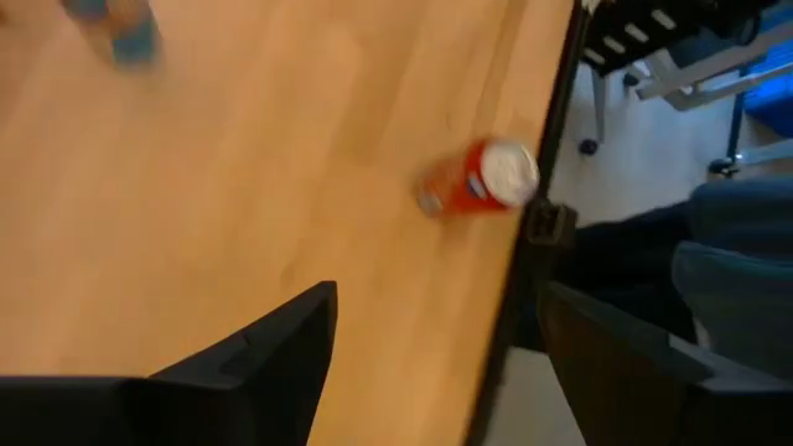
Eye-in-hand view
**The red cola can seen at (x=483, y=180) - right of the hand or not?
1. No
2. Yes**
2

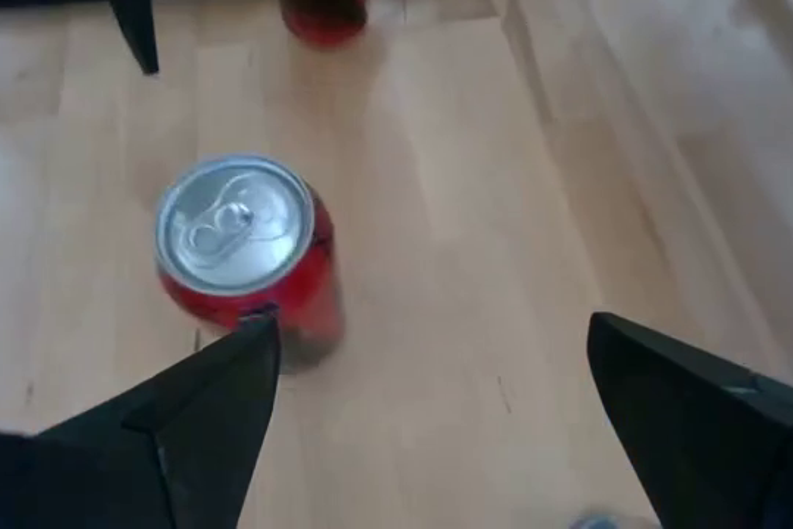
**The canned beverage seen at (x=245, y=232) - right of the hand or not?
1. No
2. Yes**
1

